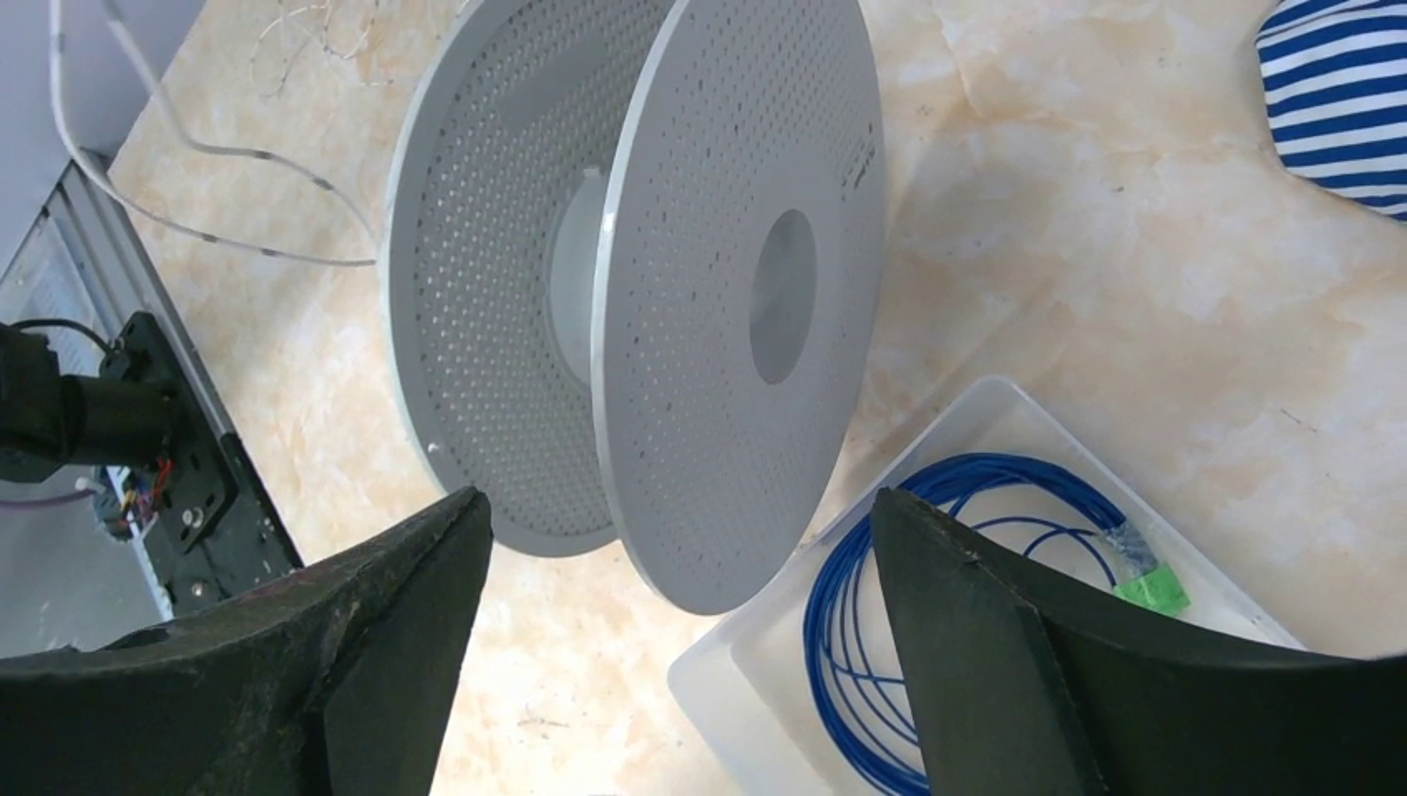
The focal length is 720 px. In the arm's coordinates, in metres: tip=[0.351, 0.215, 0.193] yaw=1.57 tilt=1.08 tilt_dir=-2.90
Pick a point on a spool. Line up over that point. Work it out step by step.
Spool: pixel (632, 257)
Spot straight below the gripper: (862, 511)
Gap right in the image ~ -0.004 m
Gap up in the image ~ 0.048 m
Image right, in the arm's axes = (cos(yaw), sin(yaw)) = (cos(1.57), sin(1.57)) = (0.001, 1.000)
Image up, in the arm's axes = (-sin(yaw), cos(yaw)) = (-1.000, 0.001)
Move = gap right * image right + gap up * image up = -0.004 * (0.001, 1.000) + 0.048 * (-1.000, 0.001) = (-0.048, -0.004) m
New position = tip + move = (0.351, 0.215) + (-0.048, -0.004) = (0.303, 0.211) m
Distance to move = sqrt((-0.048)**2 + (-0.004)**2) = 0.048 m
Already lined up (within 0.02 m)? 0.048 >= 0.02, so no
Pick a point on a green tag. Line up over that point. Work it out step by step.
Green tag: pixel (1165, 587)
Spot straight below the gripper: (862, 511)
Gap right in the image ~ 0.107 m
Gap up in the image ~ -0.027 m
Image right, in the arm's axes = (cos(yaw), sin(yaw)) = (cos(1.57), sin(1.57)) = (0.001, 1.000)
Image up, in the arm's axes = (-sin(yaw), cos(yaw)) = (-1.000, 0.001)
Move = gap right * image right + gap up * image up = 0.107 * (0.001, 1.000) + (-0.027) * (-1.000, 0.001) = (0.027, 0.107) m
New position = tip + move = (0.351, 0.215) + (0.027, 0.107) = (0.378, 0.322) m
Distance to move = sqrt(0.027**2 + 0.107**2) = 0.110 m
Already lined up (within 0.02 m)? 0.110 >= 0.02, so no
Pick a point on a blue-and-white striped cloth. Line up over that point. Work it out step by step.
Blue-and-white striped cloth: pixel (1331, 42)
Spot straight below the gripper: (862, 511)
Gap right in the image ~ 0.165 m
Gap up in the image ~ 0.148 m
Image right, in the arm's axes = (cos(yaw), sin(yaw)) = (cos(1.57), sin(1.57)) = (0.001, 1.000)
Image up, in the arm's axes = (-sin(yaw), cos(yaw)) = (-1.000, 0.001)
Move = gap right * image right + gap up * image up = 0.165 * (0.001, 1.000) + 0.148 * (-1.000, 0.001) = (-0.148, 0.165) m
New position = tip + move = (0.351, 0.215) + (-0.148, 0.165) = (0.203, 0.380) m
Distance to move = sqrt((-0.148)**2 + 0.165**2) = 0.222 m
Already lined up (within 0.02 m)? 0.222 >= 0.02, so no
